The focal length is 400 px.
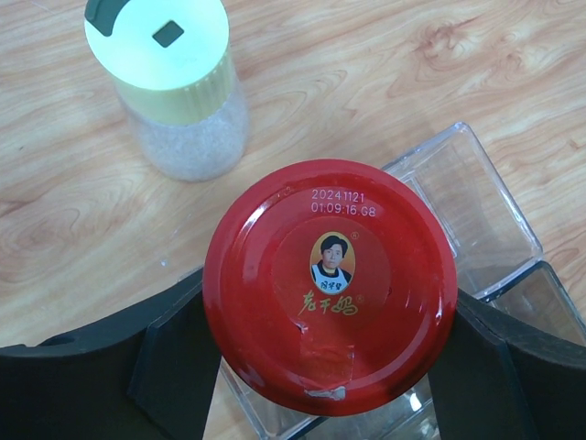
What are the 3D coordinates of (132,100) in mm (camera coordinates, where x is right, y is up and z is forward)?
(-57, 43, 147)

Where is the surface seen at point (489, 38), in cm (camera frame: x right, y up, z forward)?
(14.4, 13.3, 27.7)

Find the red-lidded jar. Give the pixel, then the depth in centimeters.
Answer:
[330,276], 10.0 centimeters

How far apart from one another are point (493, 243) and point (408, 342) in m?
0.193

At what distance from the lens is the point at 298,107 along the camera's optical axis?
252 millimetres

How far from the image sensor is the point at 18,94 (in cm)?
23.4

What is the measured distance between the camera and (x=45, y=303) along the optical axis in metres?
0.221

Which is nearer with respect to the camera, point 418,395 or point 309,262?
point 309,262

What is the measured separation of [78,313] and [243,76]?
0.546 feet

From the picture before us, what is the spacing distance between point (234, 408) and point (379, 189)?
0.175 m

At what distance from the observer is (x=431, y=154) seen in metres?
0.258

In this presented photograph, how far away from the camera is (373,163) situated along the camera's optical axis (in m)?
0.253

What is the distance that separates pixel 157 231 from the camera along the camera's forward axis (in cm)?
23.3

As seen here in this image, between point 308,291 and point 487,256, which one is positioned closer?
point 308,291

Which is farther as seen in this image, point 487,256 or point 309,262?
point 487,256

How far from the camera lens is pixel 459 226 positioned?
254mm

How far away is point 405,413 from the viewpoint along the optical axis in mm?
234

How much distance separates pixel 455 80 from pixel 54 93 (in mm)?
253
